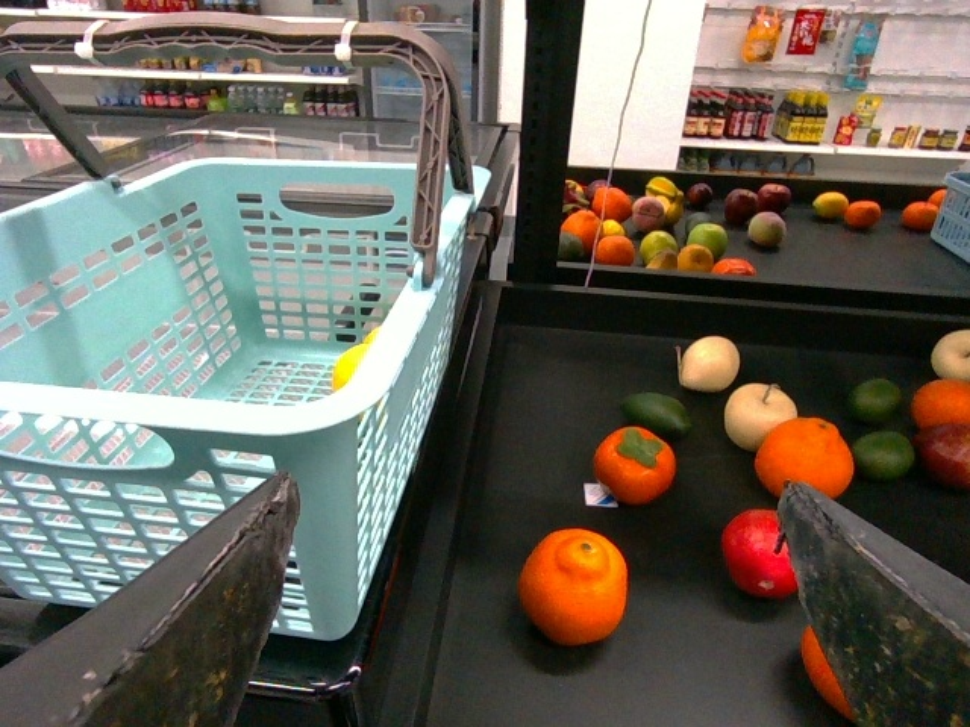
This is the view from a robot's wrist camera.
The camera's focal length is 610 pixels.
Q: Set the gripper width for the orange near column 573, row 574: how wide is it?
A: 8.9 cm
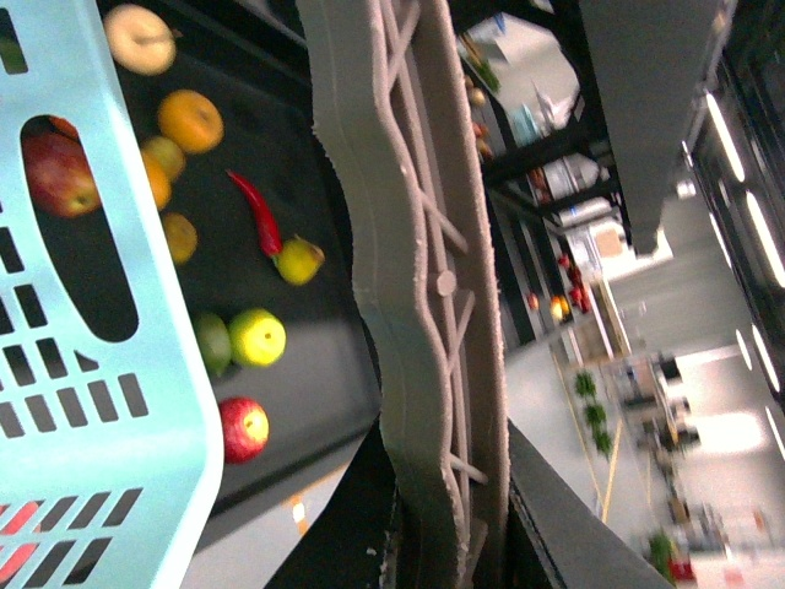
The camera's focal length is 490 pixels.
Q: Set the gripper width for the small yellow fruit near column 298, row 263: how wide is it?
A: 6.4 cm
